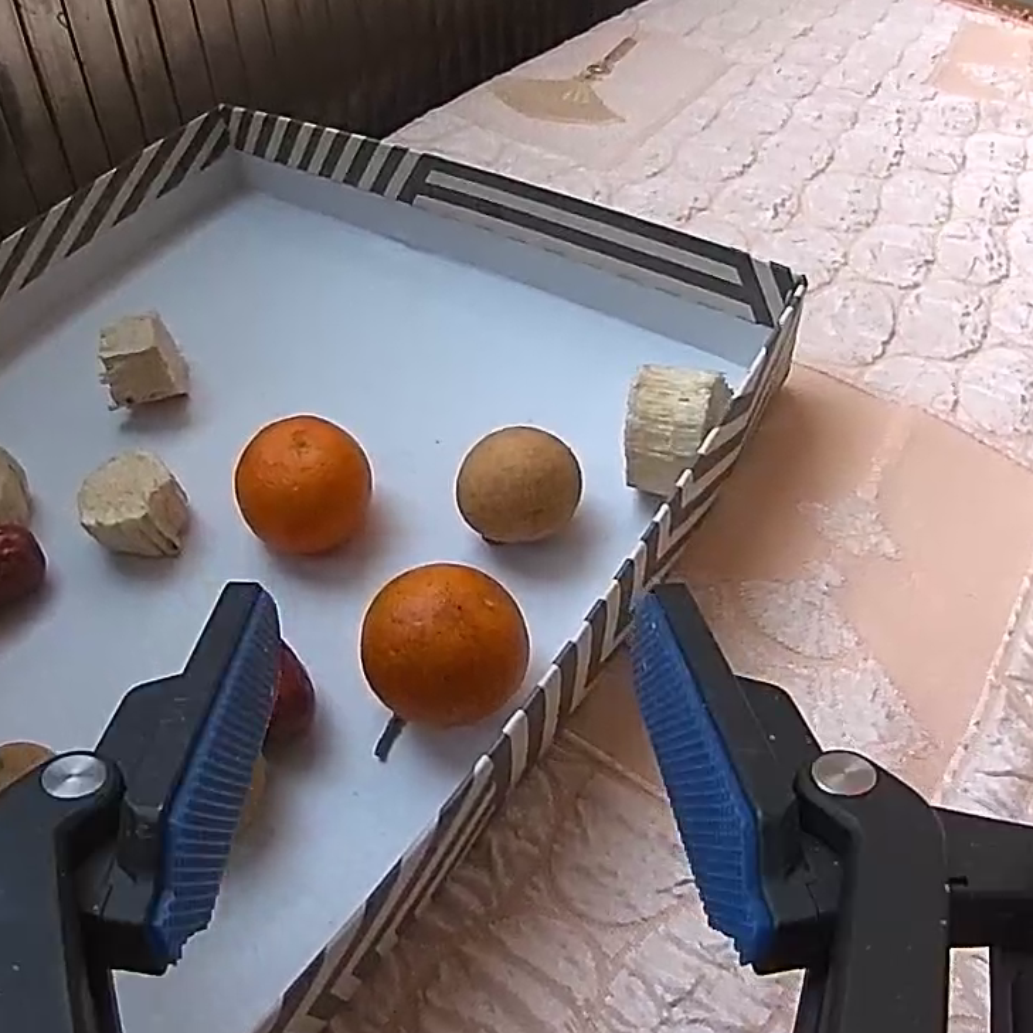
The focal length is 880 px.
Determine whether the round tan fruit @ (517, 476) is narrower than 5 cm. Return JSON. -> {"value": true}
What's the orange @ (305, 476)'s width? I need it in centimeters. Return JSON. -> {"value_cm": 3.1}
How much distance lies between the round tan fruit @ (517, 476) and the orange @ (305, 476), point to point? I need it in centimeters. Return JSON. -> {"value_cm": 4.7}
